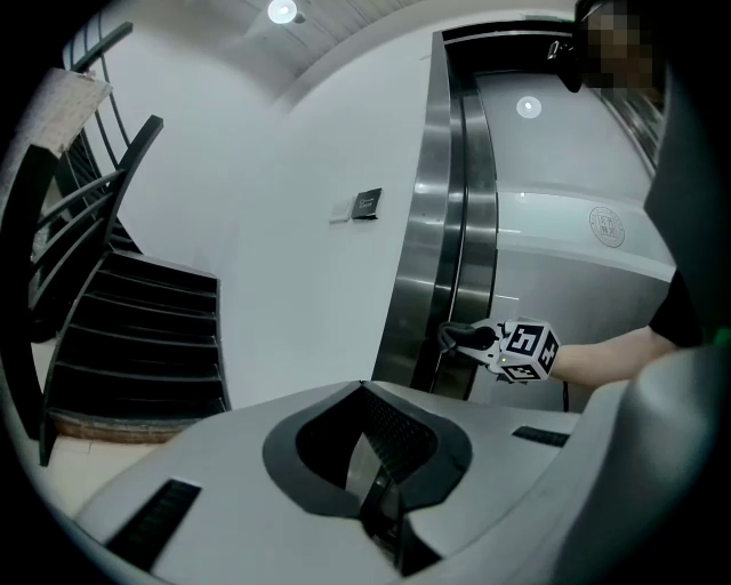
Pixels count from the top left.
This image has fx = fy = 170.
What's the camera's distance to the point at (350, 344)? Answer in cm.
39.4cm
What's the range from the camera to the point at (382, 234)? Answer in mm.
406mm
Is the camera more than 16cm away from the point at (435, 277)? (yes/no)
Yes
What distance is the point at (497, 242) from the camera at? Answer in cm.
40.4cm
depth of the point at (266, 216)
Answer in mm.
906mm
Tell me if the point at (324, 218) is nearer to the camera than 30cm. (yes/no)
No
